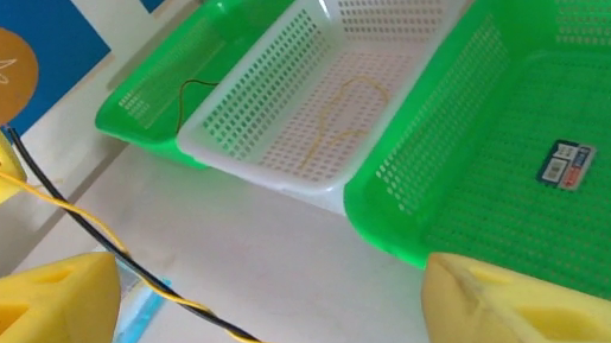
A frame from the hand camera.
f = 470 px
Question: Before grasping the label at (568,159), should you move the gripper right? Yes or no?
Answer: yes

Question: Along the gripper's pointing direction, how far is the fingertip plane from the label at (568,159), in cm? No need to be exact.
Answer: Ignoring sideways offset, the label at (568,159) is ahead of the fingertips along the approach axis by 30 cm.

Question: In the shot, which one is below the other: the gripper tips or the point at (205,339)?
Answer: In the shot, the point at (205,339) is below the gripper tips.

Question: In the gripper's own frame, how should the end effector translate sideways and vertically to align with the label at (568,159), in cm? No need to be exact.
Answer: The alignment correction needed for the label at (568,159) in the gripper's own frame is 28 cm right and 17 cm down.

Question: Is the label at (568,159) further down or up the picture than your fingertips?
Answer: In the picture, the label at (568,159) appears further up.

